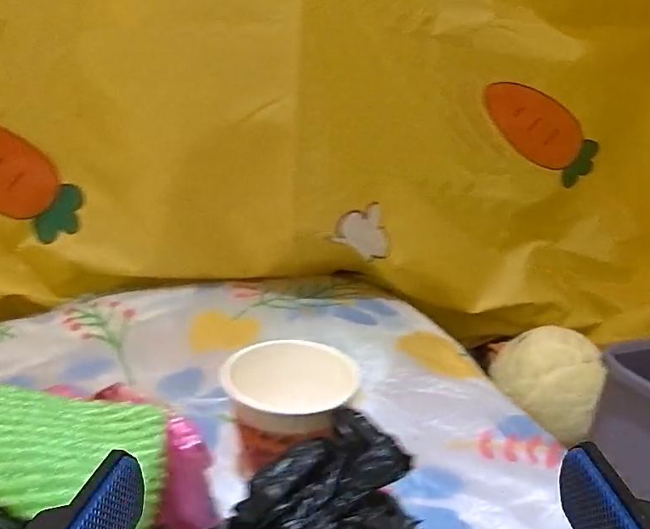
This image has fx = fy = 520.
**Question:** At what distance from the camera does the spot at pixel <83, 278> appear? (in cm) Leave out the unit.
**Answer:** 47.6

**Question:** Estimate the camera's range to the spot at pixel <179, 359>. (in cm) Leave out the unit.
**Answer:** 40.4

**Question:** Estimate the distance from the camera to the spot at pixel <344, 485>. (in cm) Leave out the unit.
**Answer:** 22.1

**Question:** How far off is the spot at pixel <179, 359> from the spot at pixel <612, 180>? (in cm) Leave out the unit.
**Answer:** 52.8

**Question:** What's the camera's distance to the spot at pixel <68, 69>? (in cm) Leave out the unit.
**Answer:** 40.3

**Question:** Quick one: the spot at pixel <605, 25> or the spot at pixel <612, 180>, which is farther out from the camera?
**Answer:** spot at pixel <612, 180>

